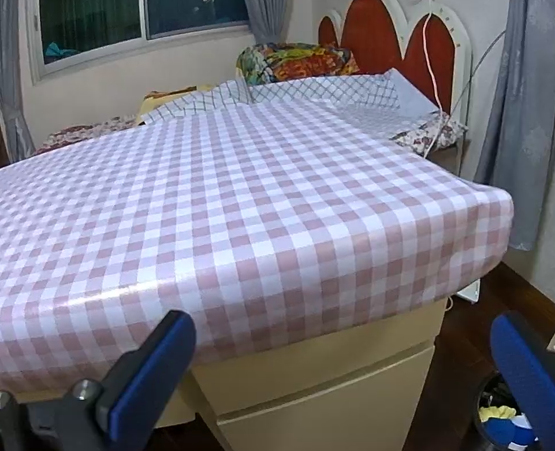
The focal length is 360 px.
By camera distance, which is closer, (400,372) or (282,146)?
(400,372)

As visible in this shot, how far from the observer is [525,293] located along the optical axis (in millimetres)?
1056

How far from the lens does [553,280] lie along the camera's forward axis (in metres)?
0.931

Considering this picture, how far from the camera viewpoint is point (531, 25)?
2.070 ft

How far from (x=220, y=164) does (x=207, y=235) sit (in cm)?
16.0

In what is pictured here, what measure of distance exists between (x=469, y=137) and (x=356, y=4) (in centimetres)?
104.0

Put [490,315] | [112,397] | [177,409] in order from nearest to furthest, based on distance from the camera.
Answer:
1. [112,397]
2. [177,409]
3. [490,315]

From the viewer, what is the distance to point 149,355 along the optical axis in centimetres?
9.4

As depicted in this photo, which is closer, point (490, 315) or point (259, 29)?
point (490, 315)

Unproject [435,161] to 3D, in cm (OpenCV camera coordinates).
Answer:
(58.1, -23.9, 120.3)

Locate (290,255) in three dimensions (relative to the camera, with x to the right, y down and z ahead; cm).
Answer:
(0.9, 2.2, 25.4)

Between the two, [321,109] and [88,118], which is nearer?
[321,109]

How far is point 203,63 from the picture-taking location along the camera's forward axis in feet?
7.579

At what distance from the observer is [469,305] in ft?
3.688

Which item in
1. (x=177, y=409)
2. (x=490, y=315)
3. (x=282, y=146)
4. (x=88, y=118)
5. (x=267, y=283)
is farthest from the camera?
(x=88, y=118)

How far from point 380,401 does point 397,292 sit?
0.732 ft

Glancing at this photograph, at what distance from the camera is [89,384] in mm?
78

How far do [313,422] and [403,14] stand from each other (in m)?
1.612

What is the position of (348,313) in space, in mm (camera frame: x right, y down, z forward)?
(58, 74, 284)

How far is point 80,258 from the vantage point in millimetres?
273

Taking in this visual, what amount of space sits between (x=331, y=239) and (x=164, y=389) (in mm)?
185

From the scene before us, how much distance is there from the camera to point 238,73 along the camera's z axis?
6.688ft

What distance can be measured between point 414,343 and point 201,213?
0.275m
